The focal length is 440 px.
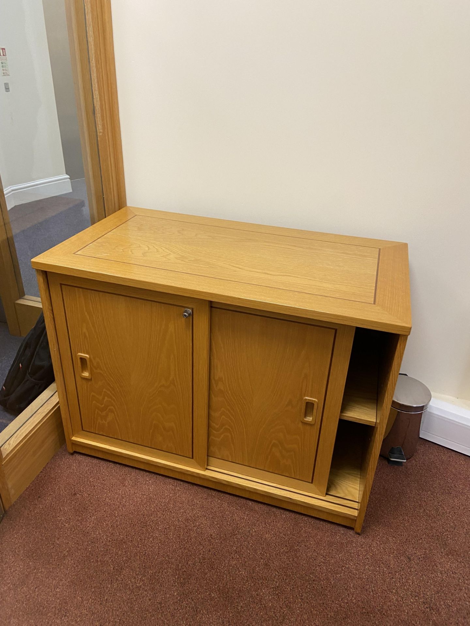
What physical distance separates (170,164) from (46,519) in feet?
3.86

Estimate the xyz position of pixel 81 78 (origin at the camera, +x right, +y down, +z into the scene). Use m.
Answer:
(-0.49, -0.74, 1.39)

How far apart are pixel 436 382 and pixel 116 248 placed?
4.03 feet

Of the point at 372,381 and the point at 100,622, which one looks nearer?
the point at 100,622

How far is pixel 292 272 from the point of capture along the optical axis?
1.15 meters

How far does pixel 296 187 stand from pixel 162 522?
1107 mm

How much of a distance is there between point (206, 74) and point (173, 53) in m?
0.12

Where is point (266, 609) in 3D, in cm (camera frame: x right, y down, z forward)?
(8, 73, 108)

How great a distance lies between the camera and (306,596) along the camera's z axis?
43.8 inches

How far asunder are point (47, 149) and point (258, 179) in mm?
682

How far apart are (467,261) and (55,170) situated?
1363 millimetres

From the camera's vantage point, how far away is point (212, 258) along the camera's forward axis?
121cm

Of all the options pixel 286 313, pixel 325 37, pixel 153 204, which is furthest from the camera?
pixel 153 204

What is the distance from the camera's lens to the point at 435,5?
44.5 inches

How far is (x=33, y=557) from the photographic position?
3.84 ft

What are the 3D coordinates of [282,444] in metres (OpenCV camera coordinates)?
(0.13, 0.37, 1.24)

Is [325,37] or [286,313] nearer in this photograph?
[286,313]

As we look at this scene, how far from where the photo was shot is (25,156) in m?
1.35

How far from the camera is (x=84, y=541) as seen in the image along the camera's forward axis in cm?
121

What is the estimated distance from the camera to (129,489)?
53.8 inches

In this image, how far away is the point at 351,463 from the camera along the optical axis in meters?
1.38

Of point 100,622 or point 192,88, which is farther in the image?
point 192,88

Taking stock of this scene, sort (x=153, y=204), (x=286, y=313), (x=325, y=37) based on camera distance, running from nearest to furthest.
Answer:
(x=286, y=313), (x=325, y=37), (x=153, y=204)
